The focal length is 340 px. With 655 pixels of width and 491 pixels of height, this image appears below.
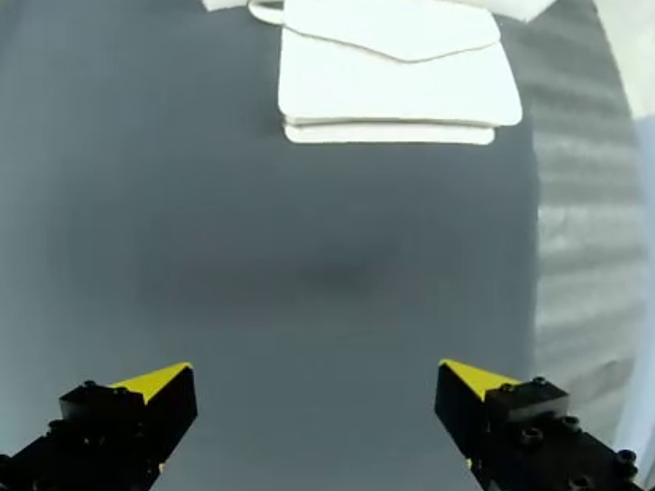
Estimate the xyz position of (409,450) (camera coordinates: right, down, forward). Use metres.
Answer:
(0.087, 0.214, 0.299)

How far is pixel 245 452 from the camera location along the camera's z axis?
29.6cm

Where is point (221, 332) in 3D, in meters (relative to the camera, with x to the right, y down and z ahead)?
(-0.097, 0.081, 0.293)

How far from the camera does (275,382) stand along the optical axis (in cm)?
29.5

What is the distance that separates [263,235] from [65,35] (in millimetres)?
396

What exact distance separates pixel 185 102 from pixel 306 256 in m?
0.191

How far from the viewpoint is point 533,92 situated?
0.965ft

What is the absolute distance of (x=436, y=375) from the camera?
11.72 inches

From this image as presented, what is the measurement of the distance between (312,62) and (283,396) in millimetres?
291

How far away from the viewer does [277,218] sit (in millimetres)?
292

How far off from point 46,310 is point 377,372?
0.376 meters

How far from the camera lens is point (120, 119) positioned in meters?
0.286

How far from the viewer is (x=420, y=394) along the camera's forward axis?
29.8 centimetres

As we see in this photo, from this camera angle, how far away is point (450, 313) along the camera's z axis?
0.974 ft

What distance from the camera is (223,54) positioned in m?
0.286

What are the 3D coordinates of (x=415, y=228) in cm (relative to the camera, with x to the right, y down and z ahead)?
(7.9, -1.5, 29.5)

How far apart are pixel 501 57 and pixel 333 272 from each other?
0.812 ft

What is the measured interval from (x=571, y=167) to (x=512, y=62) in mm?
133
